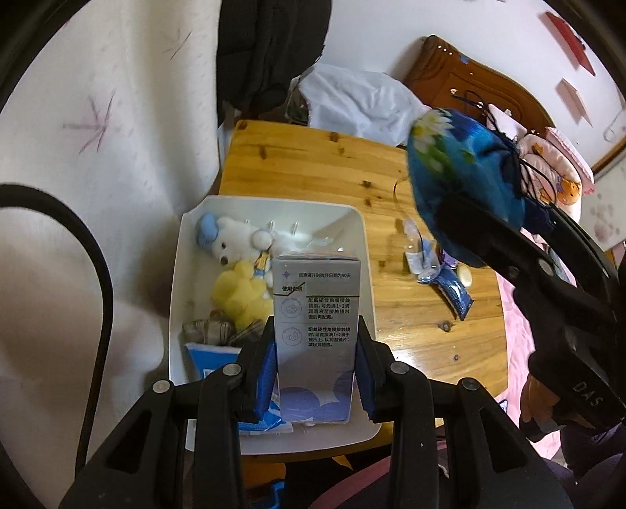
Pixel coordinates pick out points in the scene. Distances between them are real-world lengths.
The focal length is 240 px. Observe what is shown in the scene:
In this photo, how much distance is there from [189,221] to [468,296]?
48.2 centimetres

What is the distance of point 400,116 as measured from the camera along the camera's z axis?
26.71 inches

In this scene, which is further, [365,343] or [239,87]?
[239,87]

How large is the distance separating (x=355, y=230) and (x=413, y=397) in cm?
27.9

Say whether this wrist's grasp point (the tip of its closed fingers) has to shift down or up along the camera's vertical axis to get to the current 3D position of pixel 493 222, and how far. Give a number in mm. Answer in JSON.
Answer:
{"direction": "up", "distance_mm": 52}

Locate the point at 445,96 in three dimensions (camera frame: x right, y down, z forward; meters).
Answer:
(0.645, -0.807, 0.824)

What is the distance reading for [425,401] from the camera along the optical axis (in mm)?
62

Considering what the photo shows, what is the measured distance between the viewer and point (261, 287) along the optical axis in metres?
0.27

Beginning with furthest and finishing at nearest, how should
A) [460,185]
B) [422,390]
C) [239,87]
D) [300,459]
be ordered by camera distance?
[239,87]
[300,459]
[460,185]
[422,390]

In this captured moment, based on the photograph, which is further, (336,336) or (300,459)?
(300,459)

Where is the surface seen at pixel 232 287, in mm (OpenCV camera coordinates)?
(-91, 28, 263)

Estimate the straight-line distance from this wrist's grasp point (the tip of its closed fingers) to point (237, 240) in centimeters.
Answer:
19.0

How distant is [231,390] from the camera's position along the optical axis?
0.238 feet

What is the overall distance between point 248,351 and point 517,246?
4.77 inches

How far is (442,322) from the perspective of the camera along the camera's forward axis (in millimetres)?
383

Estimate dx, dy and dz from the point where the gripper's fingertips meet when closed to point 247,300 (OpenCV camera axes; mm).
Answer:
(-73, 6, 128)

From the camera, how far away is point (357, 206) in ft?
1.42

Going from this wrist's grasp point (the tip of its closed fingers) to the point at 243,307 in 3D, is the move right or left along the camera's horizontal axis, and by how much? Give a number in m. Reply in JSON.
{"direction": "left", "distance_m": 0.077}

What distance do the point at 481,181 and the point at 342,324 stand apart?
9.1cm

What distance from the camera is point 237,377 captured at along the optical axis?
7.7 centimetres

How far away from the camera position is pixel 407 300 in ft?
1.25

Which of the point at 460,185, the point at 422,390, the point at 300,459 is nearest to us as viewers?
the point at 422,390

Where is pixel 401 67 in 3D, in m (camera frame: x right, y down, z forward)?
(0.411, -0.903, 0.781)

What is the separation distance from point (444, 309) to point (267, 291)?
1.058ft

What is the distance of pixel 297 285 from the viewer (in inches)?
3.98

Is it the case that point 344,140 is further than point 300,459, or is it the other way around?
point 344,140

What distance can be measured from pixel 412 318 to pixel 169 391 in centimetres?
38.0
